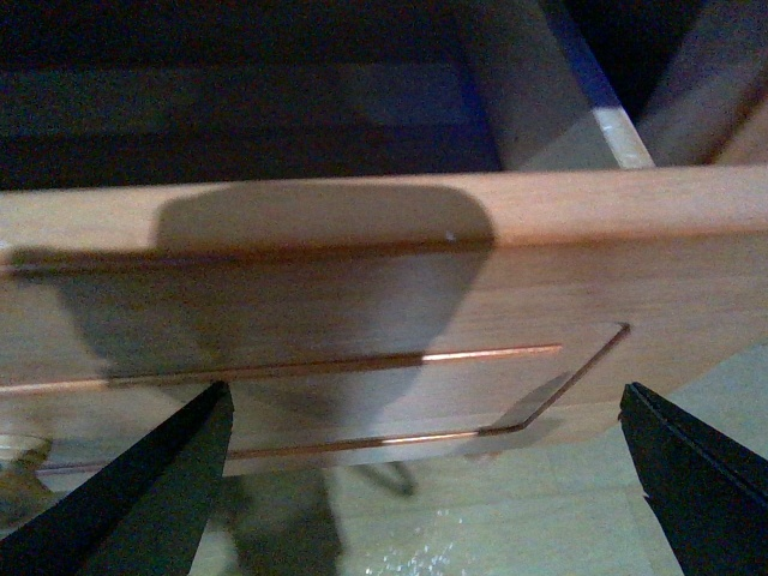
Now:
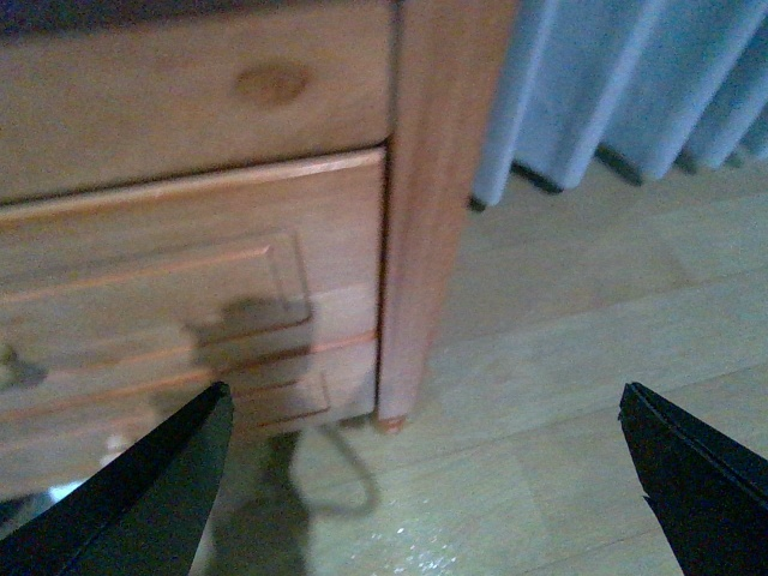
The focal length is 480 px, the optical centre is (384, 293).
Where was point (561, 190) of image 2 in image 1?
hidden
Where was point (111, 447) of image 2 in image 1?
hidden
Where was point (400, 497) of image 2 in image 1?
[488, 539]
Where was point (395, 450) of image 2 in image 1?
[486, 481]
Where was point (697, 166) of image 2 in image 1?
out of view
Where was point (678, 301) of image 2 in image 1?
out of view
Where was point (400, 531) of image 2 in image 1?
out of view
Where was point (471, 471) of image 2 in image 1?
[576, 520]
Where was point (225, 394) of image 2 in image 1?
on the gripper
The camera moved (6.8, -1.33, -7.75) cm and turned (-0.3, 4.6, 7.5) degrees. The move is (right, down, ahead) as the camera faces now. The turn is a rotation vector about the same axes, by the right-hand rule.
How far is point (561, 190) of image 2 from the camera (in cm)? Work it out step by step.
In image 1: hidden, so can't triangulate
Depth ≈ 74.2 cm
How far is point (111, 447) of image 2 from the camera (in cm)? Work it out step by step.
In image 1: hidden, so can't triangulate
Depth ≈ 33.6 cm
